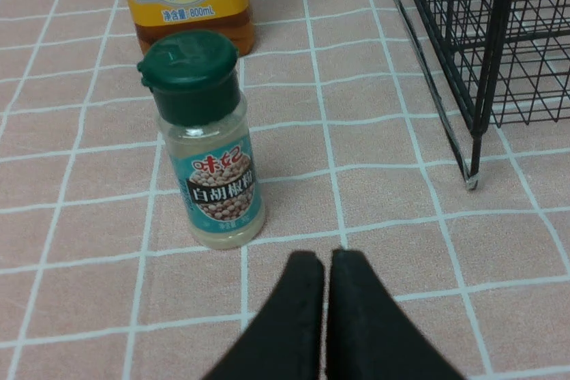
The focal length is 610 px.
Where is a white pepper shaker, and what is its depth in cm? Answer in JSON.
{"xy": [208, 142], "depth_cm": 25.3}
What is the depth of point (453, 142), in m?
0.337
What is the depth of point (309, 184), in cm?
32.6
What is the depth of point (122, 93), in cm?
39.4
